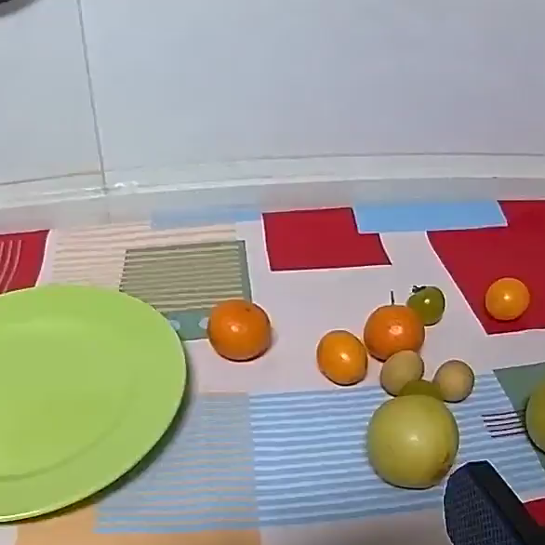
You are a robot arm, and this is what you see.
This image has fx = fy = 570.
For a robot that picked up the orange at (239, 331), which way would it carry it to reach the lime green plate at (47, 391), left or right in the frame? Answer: left
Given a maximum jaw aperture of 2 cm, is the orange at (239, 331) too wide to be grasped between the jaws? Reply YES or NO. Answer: YES
